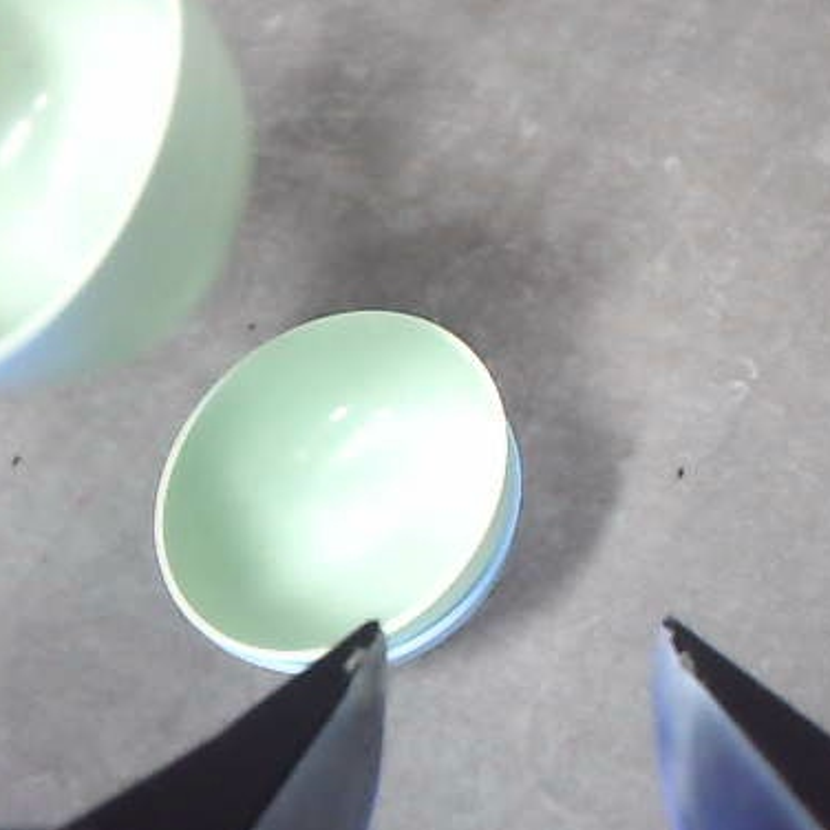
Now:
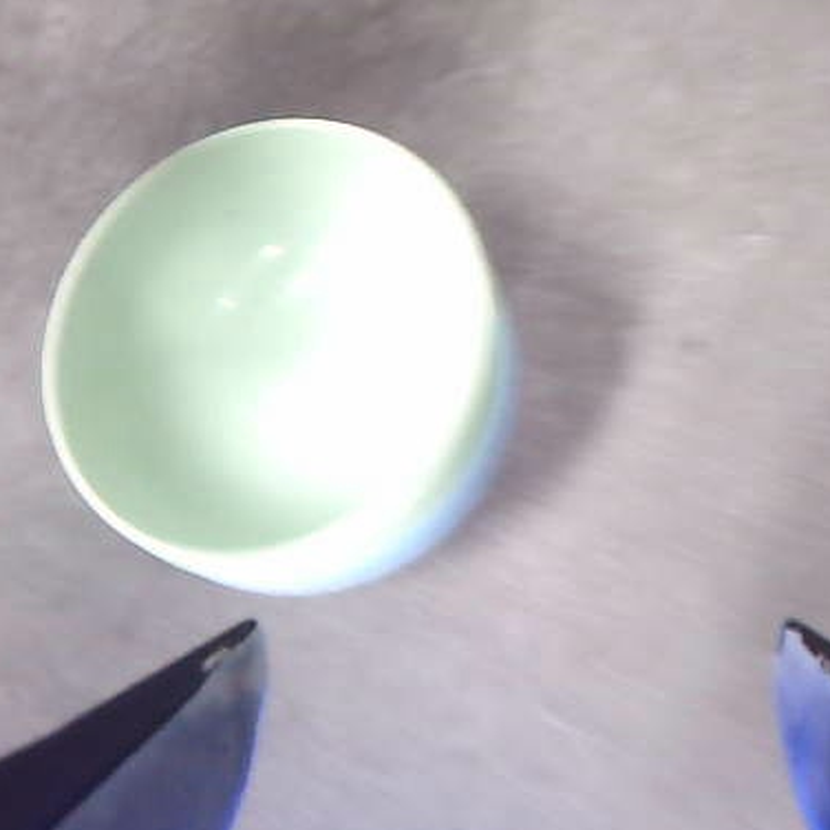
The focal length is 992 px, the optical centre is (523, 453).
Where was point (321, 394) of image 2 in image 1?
[353, 514]
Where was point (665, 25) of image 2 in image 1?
[658, 210]
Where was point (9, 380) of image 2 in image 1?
[80, 503]
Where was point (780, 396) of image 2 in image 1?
[760, 518]
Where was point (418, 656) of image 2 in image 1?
[431, 752]
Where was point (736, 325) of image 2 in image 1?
[720, 457]
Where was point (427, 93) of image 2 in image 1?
[454, 264]
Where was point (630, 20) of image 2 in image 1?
[628, 206]
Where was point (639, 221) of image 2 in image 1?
[635, 369]
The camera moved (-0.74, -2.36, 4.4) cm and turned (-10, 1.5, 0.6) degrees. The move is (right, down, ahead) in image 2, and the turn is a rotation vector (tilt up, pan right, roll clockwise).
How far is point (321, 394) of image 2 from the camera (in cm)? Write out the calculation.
Match in image 1: (353, 514)
Lens distortion: small
Corrected for the turn = (353, 514) rotated by (10, -1.5, -0.6) degrees = (325, 342)
Shift in y = 342 - 394 = -52 px
Pixels from centre = 342 - 453 = -111 px
Depth = (focal length * move down - pixels from centre * move ahead) / shift = (992 * (-2.36) - (-111) * 4.4) / (-52) = (-2341.12 - (-488.4)) / (-52) = -1852.72 / (-52) = 35.6 cm
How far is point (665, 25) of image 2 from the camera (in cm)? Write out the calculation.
Match in image 1: (658, 210)
Lens distortion: small
Corrected for the turn = (658, 210) rotated by (10, -1.5, -0.6) degrees = (635, 16)
Shift in x = 635 - 665 = -30 px
Pixels from centre = 635 - 523 = 112 px
Depth = (focal length * move right - pixels from centre * move ahead) / shift = (992 * (-0.74) - 112 * 4.4) / (-30) = (-734.08 - 492.8) / (-30) = -1226.88 / (-30) = 40.9 cm
